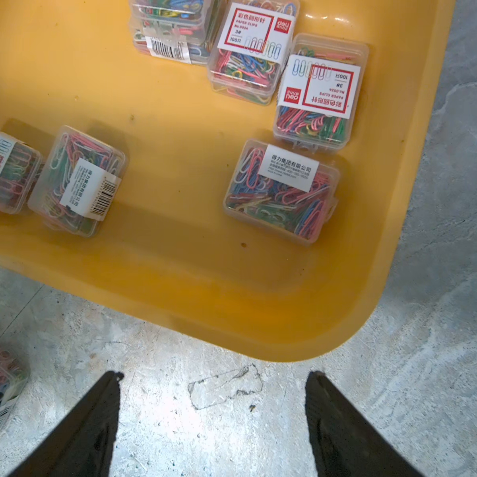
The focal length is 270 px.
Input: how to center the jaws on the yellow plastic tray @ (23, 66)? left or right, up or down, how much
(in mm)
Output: 170 millimeters to the left; 107 millimeters up
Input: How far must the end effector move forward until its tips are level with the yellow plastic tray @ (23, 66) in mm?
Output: 216 millimeters
